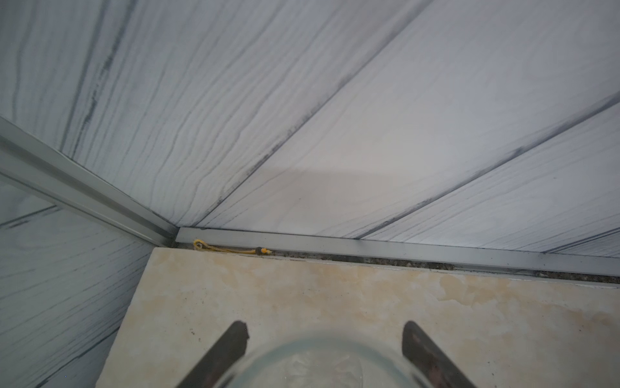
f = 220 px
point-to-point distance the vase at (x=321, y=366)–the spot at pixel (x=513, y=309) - 205 millimeters
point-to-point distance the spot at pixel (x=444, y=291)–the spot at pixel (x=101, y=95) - 333 millimeters
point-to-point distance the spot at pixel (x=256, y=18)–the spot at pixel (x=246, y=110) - 49 millimeters
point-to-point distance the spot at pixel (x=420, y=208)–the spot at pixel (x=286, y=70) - 169 millimeters
